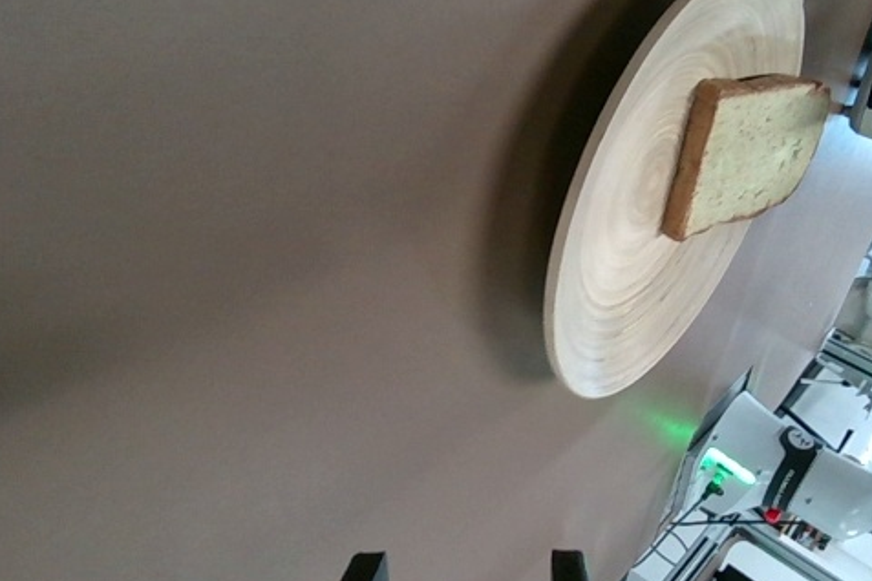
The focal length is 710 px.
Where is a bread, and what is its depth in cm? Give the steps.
Pixel: (752, 130)
Endpoints: (732, 219), (767, 76)
Span in pixels = √((767 − 732)² + (219 − 76)²) = 147 px
Real span ≈ 10.2 cm
Distance = focal length × real span / span in pixels = 710 × 10.2 / 147 = 49.3 cm
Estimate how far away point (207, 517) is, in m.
0.315
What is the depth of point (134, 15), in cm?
19.9
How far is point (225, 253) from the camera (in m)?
0.260
